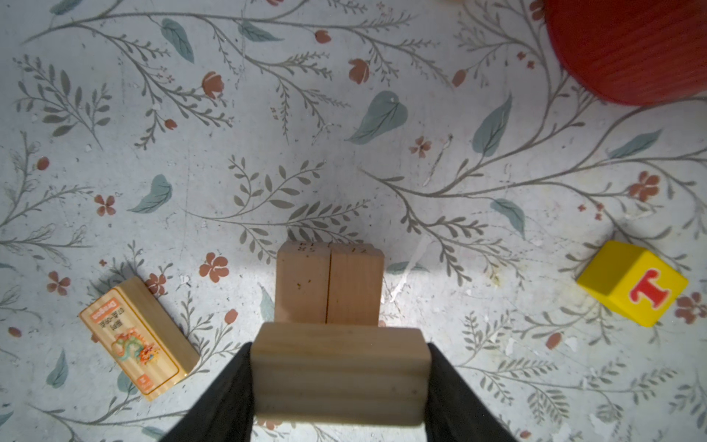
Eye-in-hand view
Operator: Straight-line distance, the surface at 486,251 to the surface at 435,256?
Robot: 29 mm.
Operator: From where the camera sits, does the surface at 60,262 lie nearer than the surface at 282,370? True or false?
Robot: False.
Operator: Report the depth value at the surface at 486,251.
Robot: 141 mm.
